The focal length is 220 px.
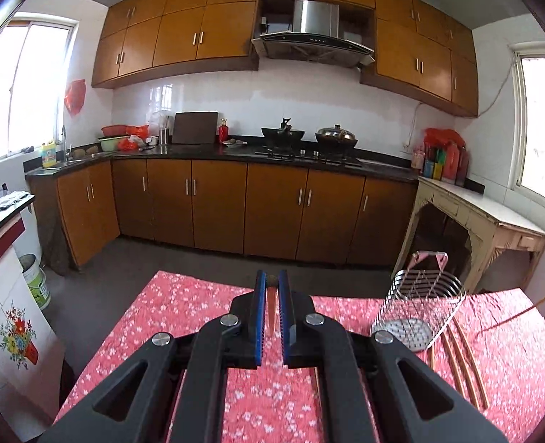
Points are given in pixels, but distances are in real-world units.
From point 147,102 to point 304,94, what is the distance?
4.762ft

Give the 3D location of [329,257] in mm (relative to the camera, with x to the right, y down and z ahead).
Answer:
(400, 248, 1499)

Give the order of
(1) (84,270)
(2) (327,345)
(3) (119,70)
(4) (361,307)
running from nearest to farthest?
(2) (327,345) → (4) (361,307) → (1) (84,270) → (3) (119,70)

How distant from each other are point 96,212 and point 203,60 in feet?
4.392

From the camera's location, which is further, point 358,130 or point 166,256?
point 358,130

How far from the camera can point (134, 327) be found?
0.923 feet

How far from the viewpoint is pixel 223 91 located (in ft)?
5.214

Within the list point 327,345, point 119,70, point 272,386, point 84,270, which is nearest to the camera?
point 327,345

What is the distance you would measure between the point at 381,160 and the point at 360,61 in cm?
85.8

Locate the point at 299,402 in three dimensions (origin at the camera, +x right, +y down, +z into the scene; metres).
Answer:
(0.035, 0.233, 0.214)

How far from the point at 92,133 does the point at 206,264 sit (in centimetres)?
172.6

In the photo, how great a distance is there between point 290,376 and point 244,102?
182.4 cm

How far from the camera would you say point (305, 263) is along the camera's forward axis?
1.570 metres

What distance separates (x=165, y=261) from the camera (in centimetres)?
138.9

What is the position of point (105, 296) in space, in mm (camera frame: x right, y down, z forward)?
(-955, 429, 945)

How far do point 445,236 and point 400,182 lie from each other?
0.502m

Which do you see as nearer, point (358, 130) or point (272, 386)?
point (272, 386)

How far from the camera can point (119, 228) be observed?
1551mm

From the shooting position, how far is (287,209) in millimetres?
1375

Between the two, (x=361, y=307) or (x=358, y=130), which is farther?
(x=358, y=130)

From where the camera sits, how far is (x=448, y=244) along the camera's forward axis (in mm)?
1056

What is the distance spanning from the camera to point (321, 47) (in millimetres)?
1104

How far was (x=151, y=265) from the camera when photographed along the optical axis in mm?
1316
